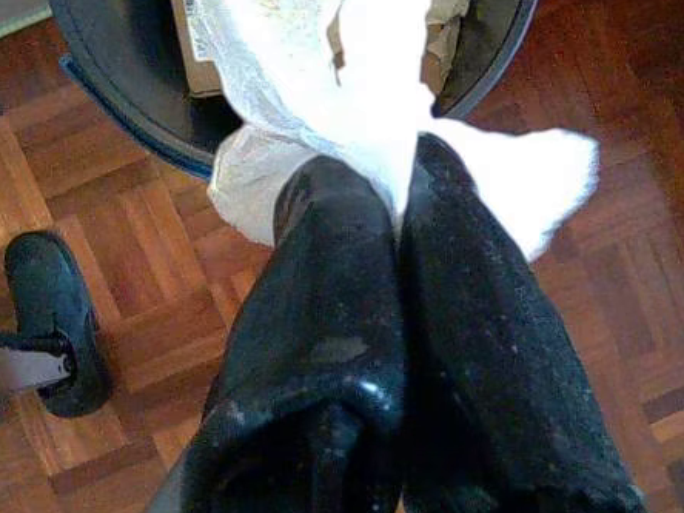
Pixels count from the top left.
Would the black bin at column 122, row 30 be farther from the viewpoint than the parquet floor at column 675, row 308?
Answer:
No
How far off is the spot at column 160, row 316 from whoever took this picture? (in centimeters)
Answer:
~68.1 cm
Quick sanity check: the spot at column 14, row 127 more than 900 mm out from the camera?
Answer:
No
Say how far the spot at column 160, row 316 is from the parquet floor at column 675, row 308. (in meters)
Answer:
~0.565 m
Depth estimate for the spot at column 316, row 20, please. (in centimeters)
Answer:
~9.0 cm
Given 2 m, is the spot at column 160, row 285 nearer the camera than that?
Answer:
Yes
